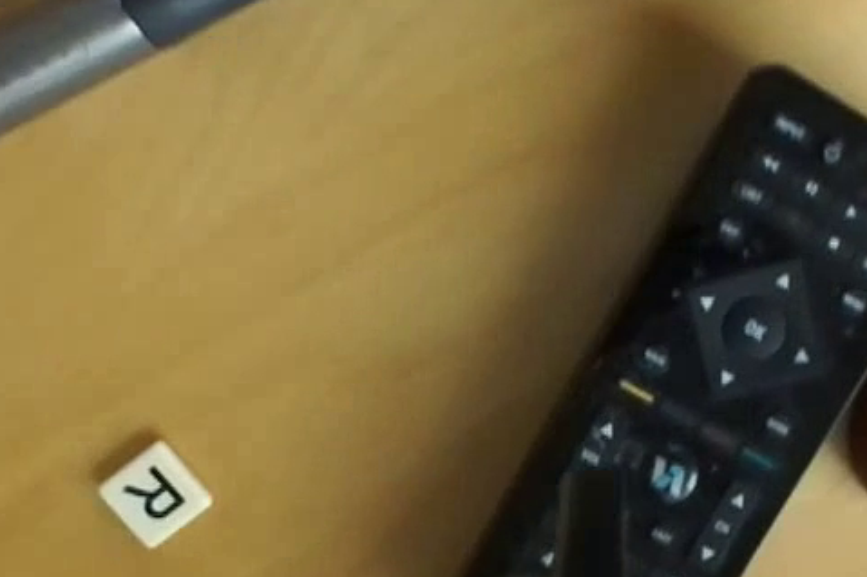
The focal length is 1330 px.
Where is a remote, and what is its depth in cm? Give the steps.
Pixel: (819, 212)
Edge pixels: (611, 318), (822, 439)
Size in pixels = √((822 − 611)² + (439 − 318)²) = 243 px
Actual size ≈ 5.3 cm
Depth = focal length × actual size ÷ size in pixels = 1330 × 5.3 ÷ 243 = 29.0 cm
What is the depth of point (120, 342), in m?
0.299
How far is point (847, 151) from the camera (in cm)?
28.0
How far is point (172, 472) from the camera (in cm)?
30.4
